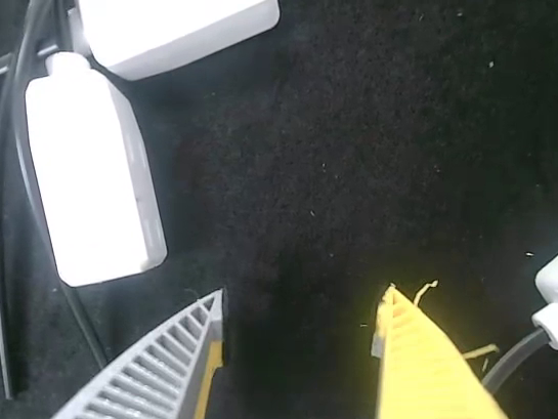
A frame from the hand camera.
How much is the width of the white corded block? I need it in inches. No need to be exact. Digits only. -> 1
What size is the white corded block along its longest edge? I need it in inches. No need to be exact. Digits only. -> 2
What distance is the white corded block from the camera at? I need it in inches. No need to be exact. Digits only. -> 4
